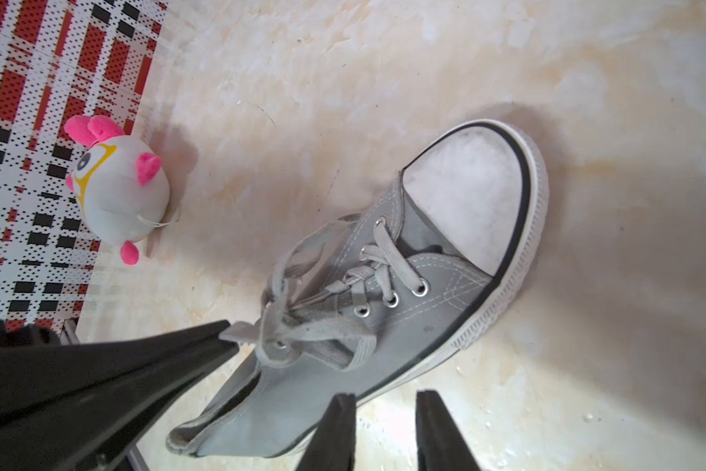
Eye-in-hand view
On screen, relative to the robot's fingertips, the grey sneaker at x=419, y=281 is higher.
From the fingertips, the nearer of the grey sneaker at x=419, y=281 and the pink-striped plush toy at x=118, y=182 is the grey sneaker.
